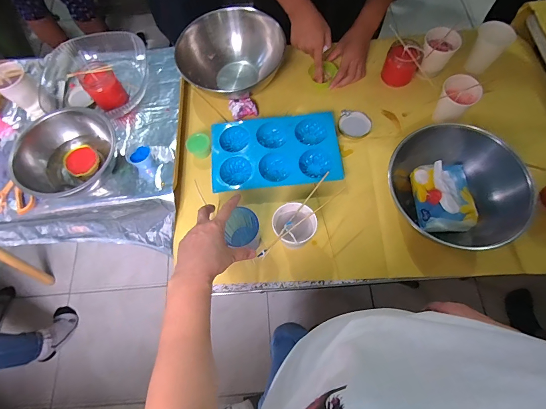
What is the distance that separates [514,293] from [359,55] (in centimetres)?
103.5

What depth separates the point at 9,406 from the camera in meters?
1.09

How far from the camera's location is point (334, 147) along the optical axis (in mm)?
654

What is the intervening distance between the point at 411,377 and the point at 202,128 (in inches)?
25.24

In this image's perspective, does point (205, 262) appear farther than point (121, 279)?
No

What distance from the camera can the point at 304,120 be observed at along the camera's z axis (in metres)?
0.68

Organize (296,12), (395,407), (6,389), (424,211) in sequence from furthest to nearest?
(6,389), (296,12), (424,211), (395,407)

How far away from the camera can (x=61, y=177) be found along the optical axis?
0.62m

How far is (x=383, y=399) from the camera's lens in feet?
0.63

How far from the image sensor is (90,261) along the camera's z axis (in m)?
1.30

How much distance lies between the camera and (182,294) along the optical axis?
396 millimetres

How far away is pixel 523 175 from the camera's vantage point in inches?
20.88

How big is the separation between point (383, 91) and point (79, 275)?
4.278ft

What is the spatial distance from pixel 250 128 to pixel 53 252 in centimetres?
113.7

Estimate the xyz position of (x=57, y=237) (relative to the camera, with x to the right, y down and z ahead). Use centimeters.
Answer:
(-48.7, 7.4, 72.1)

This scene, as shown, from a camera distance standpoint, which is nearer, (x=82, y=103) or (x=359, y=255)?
(x=359, y=255)

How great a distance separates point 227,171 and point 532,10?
0.78 metres

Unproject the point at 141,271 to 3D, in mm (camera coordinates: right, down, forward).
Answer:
(-536, 274, 1301)

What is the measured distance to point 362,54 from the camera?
70.6 cm

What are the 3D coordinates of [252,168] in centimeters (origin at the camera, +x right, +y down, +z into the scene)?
(-4.2, -7.4, 65.5)

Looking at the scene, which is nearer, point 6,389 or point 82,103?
point 82,103

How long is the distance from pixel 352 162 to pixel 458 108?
22.0 cm

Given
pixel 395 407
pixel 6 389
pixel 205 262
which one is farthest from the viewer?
pixel 6 389
